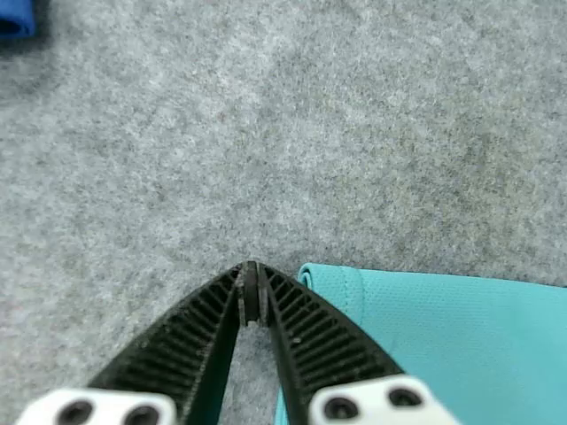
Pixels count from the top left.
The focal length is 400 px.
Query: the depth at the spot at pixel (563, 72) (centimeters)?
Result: Estimated at 17.7 centimeters.
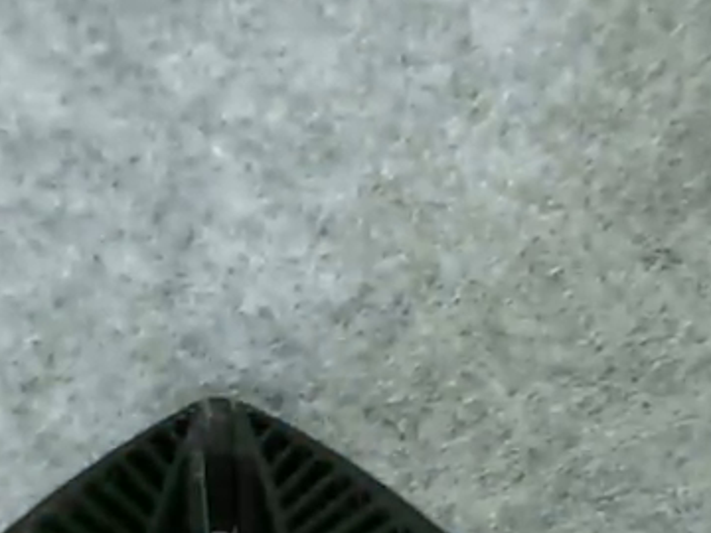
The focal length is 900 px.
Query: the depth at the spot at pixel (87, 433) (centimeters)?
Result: Estimated at 11.6 centimeters.
